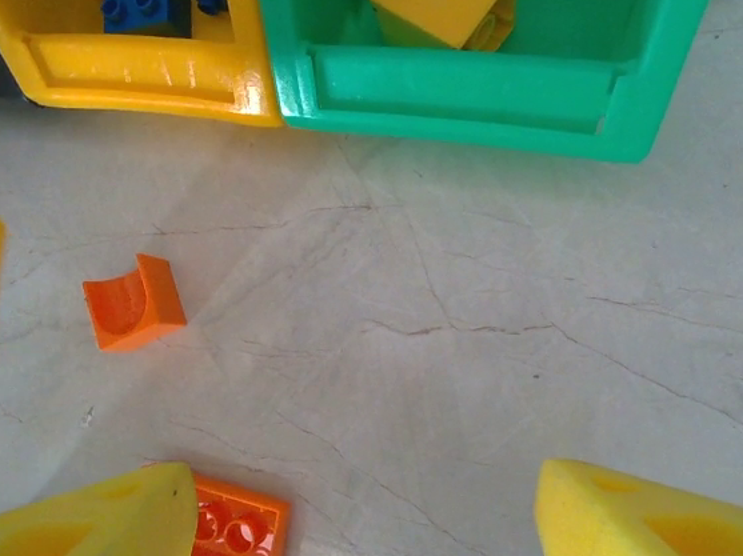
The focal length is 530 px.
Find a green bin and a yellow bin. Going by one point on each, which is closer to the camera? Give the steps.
Green bin: at (467, 104), depth: about 16.1 cm
Yellow bin: at (136, 74), depth: about 19.7 cm
Depths: 16.1 < 19.7
Closer to the camera: green bin
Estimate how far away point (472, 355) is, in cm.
19.1
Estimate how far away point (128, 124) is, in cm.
24.8
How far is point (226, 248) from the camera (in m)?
0.225
